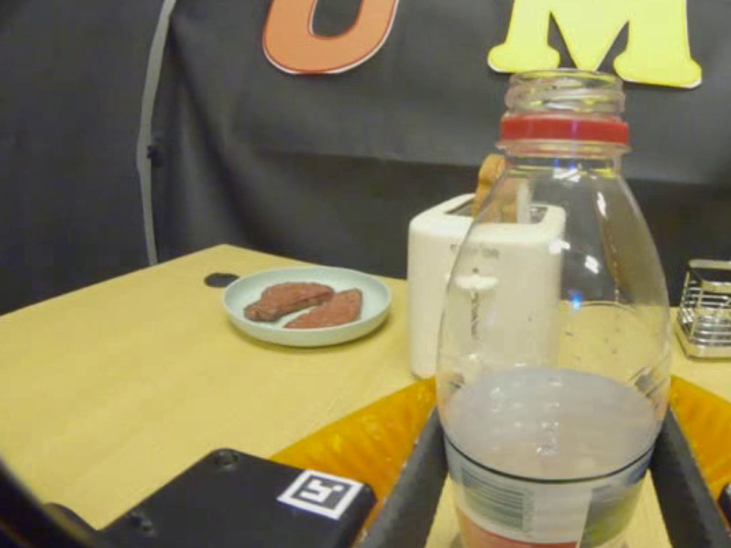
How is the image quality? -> Fairly well lit but slightly soft and grainy
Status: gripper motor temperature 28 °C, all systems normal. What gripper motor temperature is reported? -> 28 °C
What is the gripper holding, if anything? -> It is holding a clear open bottle with a red ring around its neck.
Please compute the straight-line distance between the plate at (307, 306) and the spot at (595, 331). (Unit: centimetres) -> 47.0 centimetres
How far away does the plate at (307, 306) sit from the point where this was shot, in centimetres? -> 53.9 centimetres
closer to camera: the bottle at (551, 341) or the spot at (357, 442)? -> the bottle
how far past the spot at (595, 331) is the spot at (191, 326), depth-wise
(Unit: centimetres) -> 40.2 centimetres
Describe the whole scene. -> A clear bottle stands close to the camera between the gripper's fingers, above a light wooden table. Behind it are a white toaster with bread in it, a pale plate with two reddish-brown pieces that look like meat, and a metal wire rack at the right. A dark sheet hangs at the back, with large orange and yellow letters on it.
